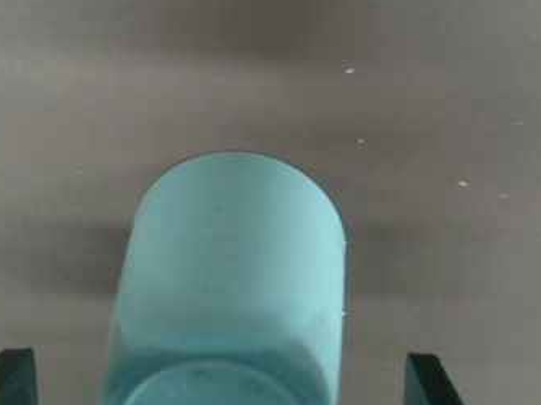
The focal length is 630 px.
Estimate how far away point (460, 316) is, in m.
0.228
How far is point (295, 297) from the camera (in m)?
0.158
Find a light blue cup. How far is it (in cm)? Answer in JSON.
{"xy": [222, 368], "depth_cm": 13.5}
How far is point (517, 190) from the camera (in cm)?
21.0
